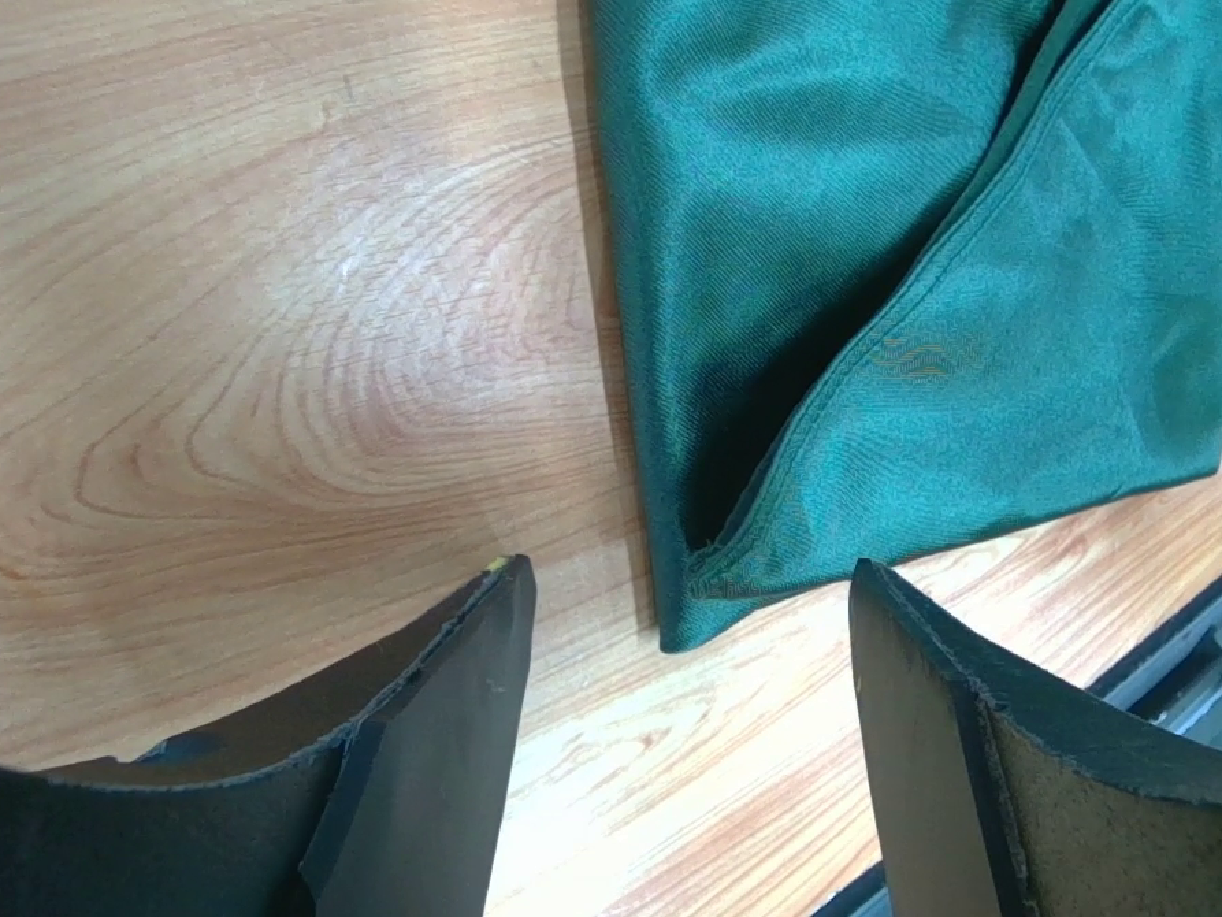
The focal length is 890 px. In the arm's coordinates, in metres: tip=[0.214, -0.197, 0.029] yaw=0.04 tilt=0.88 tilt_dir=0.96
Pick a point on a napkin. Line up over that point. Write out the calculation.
Napkin: at (959, 234)
Where the gripper would land: (612, 544)
Gap right in the image ≈ 0.081 m
Gap up in the image ≈ 0.060 m
Image right, in the arm's axes = (cos(yaw), sin(yaw)) = (cos(0.04), sin(0.04)) = (0.999, 0.040)
Image up, in the arm's axes = (-sin(yaw), cos(yaw)) = (-0.040, 0.999)
Move = gap right × image right + gap up × image up = 0.081 × (0.999, 0.040) + 0.060 × (-0.040, 0.999) = (0.079, 0.063) m
Target = tip + move = (0.214, -0.197) + (0.079, 0.063) = (0.293, -0.134) m
Length of the move = √(0.079² + 0.063²) = 0.101 m
Lined up to begin with (within 0.02 m)? 0.101 ≥ 0.02, so no
